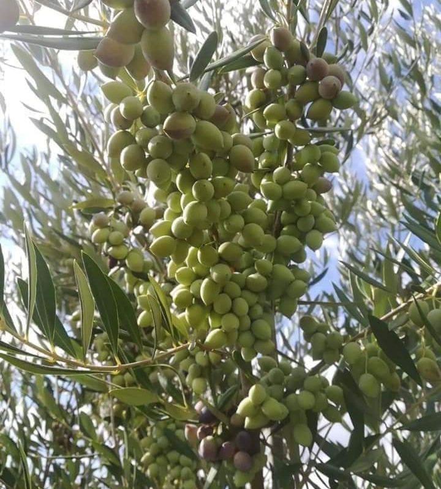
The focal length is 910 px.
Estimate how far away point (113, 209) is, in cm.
85.7
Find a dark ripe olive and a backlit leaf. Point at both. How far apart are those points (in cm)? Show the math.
Dark ripe olive: at (114, 52), depth ≈ 53.2 cm
Backlit leaf: at (394, 347), depth ≈ 60.4 cm
Difference across the image ≈ 25.5 cm
Depth difference = 60.4 - 53.2 = 7.2 cm
Total distance = √(difference across the image² + depth difference²) = √(25.5² + 7.2²) = 26.5 cm
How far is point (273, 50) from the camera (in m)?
0.656
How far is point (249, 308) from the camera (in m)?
0.661
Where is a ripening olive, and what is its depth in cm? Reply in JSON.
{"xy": [158, 48], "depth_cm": 52.7}
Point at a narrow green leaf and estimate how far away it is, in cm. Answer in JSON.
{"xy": [30, 276], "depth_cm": 53.5}
